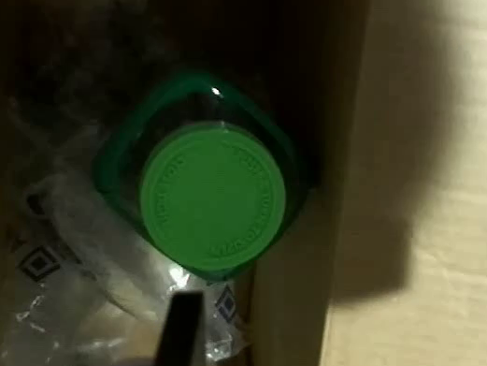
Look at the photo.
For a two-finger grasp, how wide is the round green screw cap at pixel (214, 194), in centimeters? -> approximately 5.7 cm
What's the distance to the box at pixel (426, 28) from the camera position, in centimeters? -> approximately 24.4 cm
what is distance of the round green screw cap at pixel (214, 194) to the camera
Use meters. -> approximately 0.268 m
